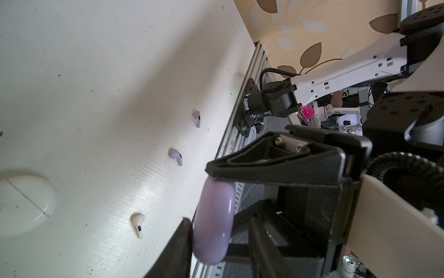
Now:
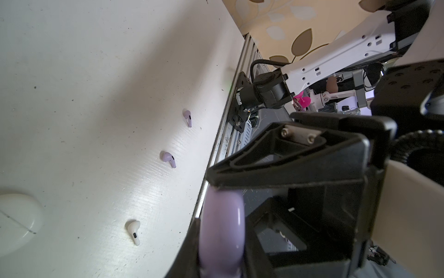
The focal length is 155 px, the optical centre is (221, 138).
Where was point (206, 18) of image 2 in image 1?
[221, 23]
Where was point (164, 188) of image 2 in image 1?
[170, 185]
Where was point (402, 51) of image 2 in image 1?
[408, 75]
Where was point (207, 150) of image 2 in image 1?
[212, 151]
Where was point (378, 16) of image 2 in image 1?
[391, 39]
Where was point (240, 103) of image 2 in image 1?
[247, 109]
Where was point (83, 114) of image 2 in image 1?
[101, 105]
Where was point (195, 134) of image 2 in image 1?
[202, 134]
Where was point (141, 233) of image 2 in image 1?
[145, 227]
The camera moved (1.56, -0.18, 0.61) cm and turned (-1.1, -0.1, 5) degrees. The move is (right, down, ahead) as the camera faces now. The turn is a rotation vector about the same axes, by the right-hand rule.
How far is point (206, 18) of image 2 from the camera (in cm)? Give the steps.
Match in image 1: (221, 23)
Lens distortion: small, but non-square pixels can throw off triangulation
Depth by eye ≈ 43.4 cm
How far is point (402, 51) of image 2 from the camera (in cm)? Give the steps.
Match in image 1: (408, 75)
Lens distortion: small, but non-square pixels can throw off triangulation
Depth by eye ≈ 29.2 cm
